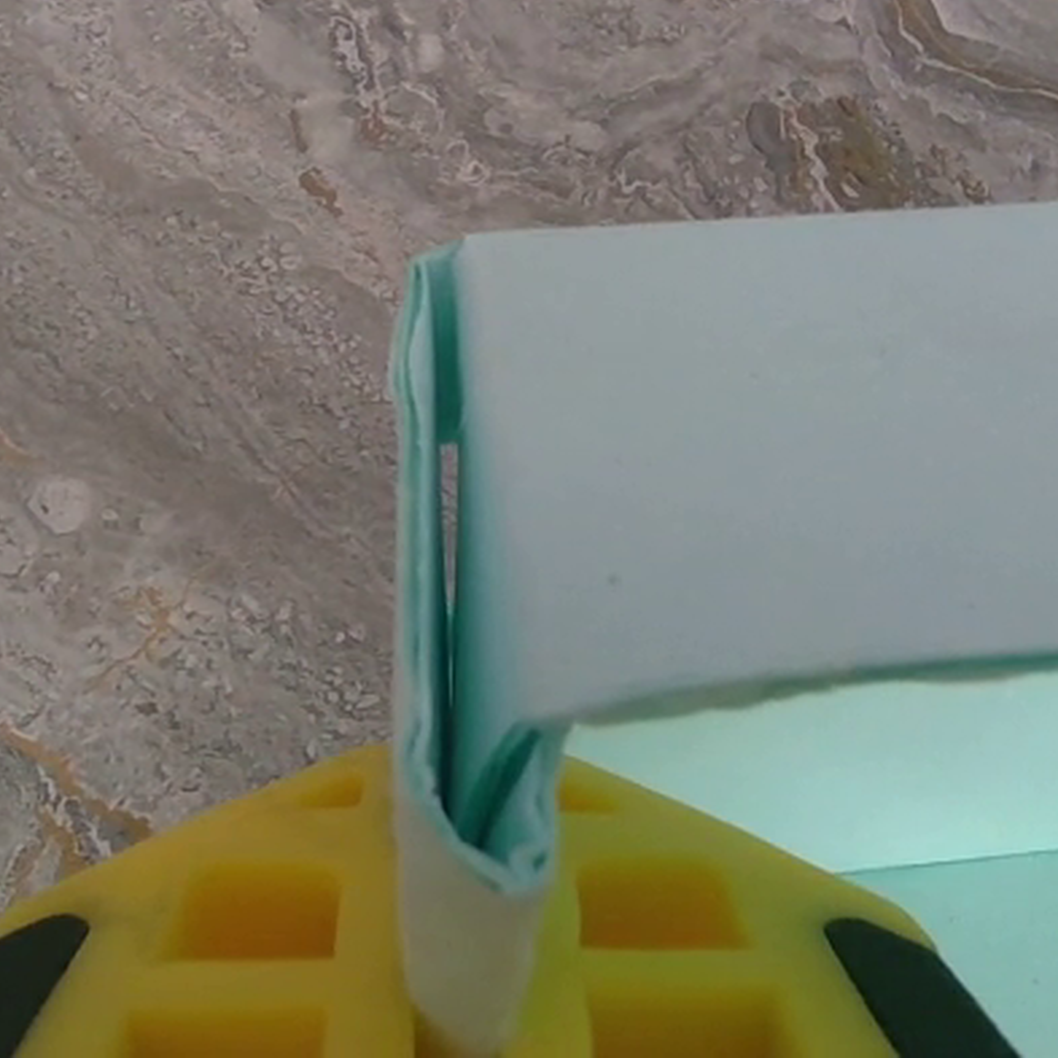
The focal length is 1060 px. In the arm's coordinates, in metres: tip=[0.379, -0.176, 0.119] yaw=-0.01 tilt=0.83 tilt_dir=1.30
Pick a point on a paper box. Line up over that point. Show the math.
Paper box: at (857, 440)
Where the gripper would land: (297, 805)
Gap right in the image ≈ 0.018 m
Gap up in the image ≈ 0.023 m
Image right, in the arm's axes = (cos(yaw), sin(yaw)) = (cos(-0.01), sin(-0.01)) = (1.000, -0.010)
Image up, in the arm's axes = (-sin(yaw), cos(yaw)) = (0.010, 1.000)
Move = gap right × image right + gap up × image up = 0.018 × (1.000, -0.010) + 0.023 × (0.010, 1.000) = (0.018, 0.023) m
Goal = tip + move = (0.379, -0.176) + (0.018, 0.023) = (0.397, -0.153) m
Distance to move = √(0.018² + 0.023²) = 0.029 m
Lined up before the move (within 0.02 m)? 0.029 ≥ 0.02, so no
